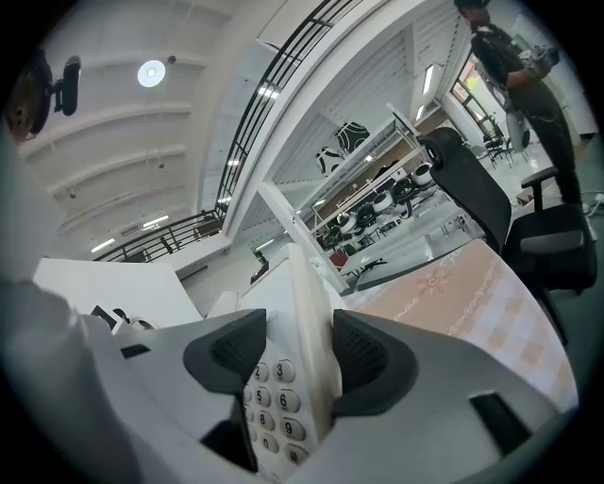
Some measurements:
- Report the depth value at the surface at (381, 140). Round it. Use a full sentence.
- Looking through the camera, the surface at (381, 140) is about 1.51 m away.
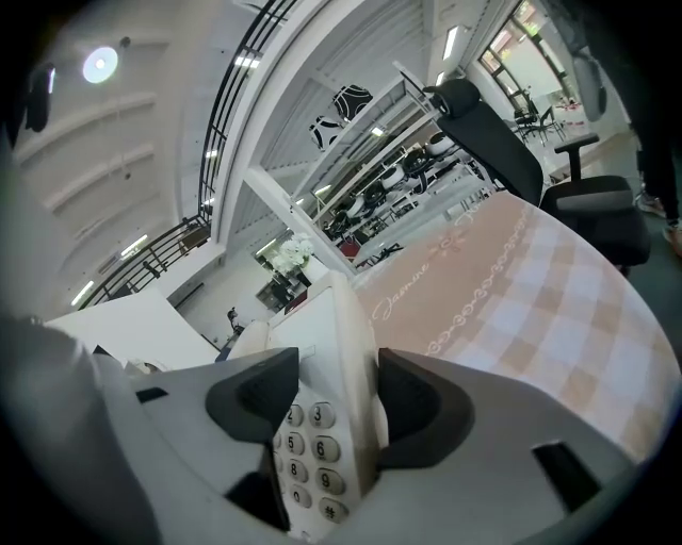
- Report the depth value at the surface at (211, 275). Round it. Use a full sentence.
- Looking through the camera, the surface at (211, 275) is about 3.92 m away.
